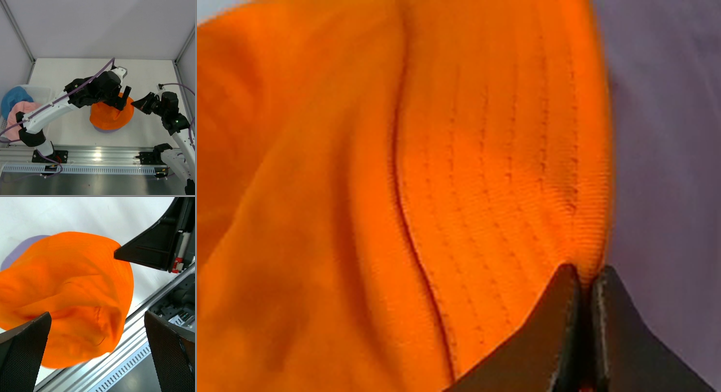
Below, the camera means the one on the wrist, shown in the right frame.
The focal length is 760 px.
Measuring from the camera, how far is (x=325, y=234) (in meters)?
0.20

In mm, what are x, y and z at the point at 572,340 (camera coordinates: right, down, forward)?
(16, 20, 107)

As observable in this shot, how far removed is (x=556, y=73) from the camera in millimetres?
163

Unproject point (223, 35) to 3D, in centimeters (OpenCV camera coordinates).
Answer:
(-8.2, -5.7, 28.7)

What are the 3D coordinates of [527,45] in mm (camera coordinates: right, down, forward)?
(16, -34, 170)

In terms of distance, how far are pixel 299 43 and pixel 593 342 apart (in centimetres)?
18.7

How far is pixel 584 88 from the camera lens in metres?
0.16

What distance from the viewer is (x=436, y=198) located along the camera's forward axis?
17.7cm

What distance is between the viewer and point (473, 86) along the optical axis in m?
0.18

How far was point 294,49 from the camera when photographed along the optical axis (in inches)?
10.30

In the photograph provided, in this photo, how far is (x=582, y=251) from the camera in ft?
0.49

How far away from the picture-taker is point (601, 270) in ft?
0.46

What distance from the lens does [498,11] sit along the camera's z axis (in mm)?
180
